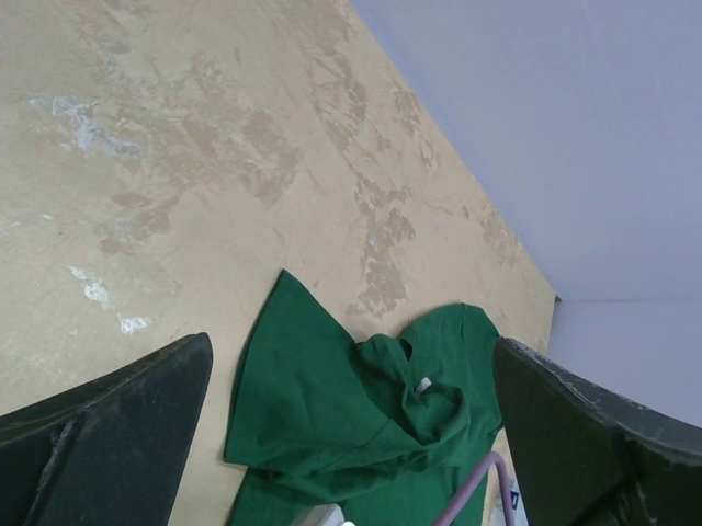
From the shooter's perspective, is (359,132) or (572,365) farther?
(572,365)

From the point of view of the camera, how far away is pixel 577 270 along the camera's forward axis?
930mm

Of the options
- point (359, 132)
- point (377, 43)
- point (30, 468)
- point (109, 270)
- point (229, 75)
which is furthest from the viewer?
point (377, 43)

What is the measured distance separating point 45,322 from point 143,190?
0.396ft

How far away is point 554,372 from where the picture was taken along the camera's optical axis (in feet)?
0.346

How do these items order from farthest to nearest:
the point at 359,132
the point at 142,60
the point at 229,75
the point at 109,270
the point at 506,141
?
the point at 506,141 > the point at 359,132 > the point at 229,75 > the point at 142,60 > the point at 109,270

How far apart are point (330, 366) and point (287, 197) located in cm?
18.1

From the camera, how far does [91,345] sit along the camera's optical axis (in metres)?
0.351

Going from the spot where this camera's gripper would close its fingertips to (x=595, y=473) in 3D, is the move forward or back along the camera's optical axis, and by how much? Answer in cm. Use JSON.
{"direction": "back", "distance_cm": 7.0}

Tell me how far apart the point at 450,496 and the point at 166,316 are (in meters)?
0.498

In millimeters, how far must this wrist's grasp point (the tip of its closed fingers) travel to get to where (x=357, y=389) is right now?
343

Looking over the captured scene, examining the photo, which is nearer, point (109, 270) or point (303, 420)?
point (109, 270)

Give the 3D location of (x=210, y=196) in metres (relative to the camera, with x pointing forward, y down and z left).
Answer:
(0.429, -0.059, 0.125)

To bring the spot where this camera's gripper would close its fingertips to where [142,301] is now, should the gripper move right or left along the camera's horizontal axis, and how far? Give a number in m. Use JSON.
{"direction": "left", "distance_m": 0.165}

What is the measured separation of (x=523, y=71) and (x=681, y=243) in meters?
0.439

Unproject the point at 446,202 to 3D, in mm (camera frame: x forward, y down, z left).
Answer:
(716, -93, -147)

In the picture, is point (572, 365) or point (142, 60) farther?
point (572, 365)

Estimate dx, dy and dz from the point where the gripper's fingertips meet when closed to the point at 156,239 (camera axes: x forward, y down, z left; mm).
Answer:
(243, -44, 158)

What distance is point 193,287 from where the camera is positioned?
413 mm

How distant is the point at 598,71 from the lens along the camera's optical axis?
565 millimetres

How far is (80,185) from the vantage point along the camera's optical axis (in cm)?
35.4

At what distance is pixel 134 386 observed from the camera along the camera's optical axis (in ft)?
0.334

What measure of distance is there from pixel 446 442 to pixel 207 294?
289 millimetres

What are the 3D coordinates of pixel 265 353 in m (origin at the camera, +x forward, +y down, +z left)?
(0.449, 0.085, 0.080)

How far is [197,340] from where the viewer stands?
14.1cm

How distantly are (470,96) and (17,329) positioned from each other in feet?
1.916

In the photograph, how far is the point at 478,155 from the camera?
29.48 inches
